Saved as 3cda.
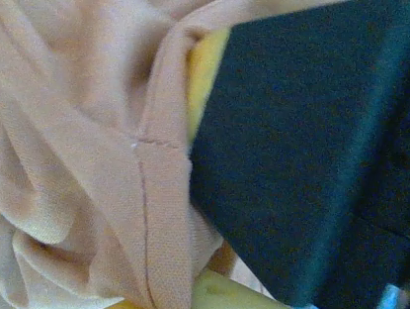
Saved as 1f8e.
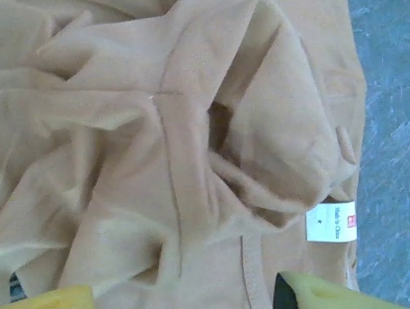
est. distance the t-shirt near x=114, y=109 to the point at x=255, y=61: 2.1 inches.
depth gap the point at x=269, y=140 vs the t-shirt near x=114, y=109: 1.0 inches.
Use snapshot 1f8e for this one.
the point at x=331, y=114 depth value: 10.2 inches.
